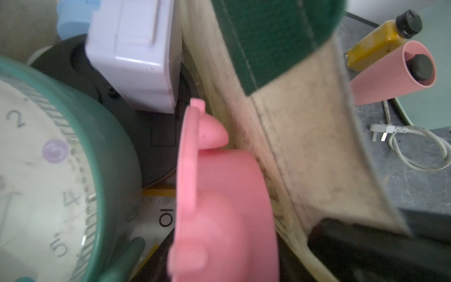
### Stitching this image onto the right end of a panorama, would the pink cup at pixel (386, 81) sit nearer the stitch line than the far edge? Format: JSON
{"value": "no"}

### In the picture, is moving to the pink cup from the centre a move away from or towards the left edge? Format: JSON
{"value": "away from"}

### Sweeping your gaze up the frame from its lower edge, which would you notice first, the pink cup or the yellow bottle at pixel (390, 35)? Format: JSON
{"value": "the pink cup"}

### With the picture turned half a revolution, where would the gripper lie relative to the yellow bottle at pixel (390, 35), left or right? Format: JSON
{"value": "right"}

### Which side of the yellow bottle at pixel (390, 35) is its far side from the gripper, left or right, as the camera sees it? Format: JSON
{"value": "right"}

